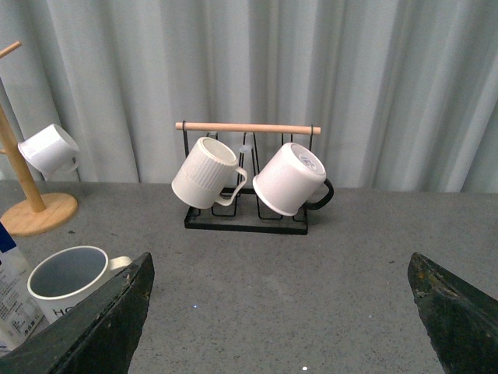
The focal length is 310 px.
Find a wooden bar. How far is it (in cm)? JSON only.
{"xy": [191, 126], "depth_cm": 54.7}
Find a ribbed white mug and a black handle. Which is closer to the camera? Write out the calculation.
Ribbed white mug: pixel (212, 163), depth ≈ 48.2 cm
Black handle: pixel (310, 206), depth ≈ 54.0 cm
Comparison: 48.2 < 54.0
Answer: ribbed white mug
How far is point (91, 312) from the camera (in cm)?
7.0
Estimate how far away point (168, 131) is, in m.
0.647
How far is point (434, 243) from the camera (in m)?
0.534
